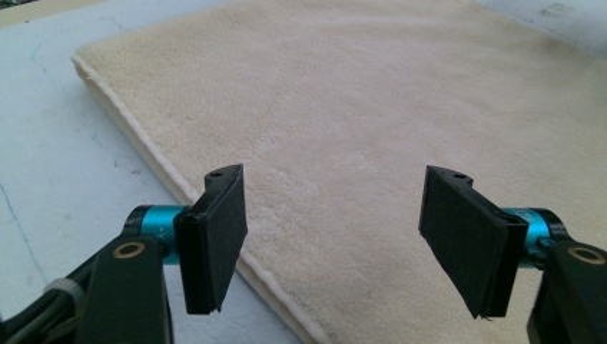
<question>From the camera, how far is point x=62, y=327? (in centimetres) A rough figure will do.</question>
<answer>6 centimetres</answer>
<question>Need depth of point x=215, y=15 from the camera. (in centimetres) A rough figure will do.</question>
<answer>26 centimetres</answer>
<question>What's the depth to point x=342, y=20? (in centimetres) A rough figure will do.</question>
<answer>28 centimetres</answer>
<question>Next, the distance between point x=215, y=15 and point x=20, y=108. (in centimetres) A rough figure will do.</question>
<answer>16 centimetres</answer>
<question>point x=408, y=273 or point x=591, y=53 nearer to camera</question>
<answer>point x=408, y=273</answer>
